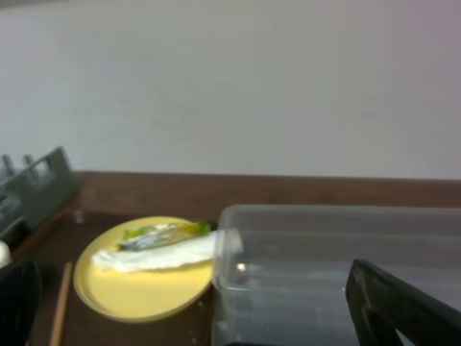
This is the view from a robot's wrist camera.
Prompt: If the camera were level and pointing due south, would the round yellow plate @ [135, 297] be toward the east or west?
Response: East

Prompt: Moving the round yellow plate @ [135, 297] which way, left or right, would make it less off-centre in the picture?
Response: Right

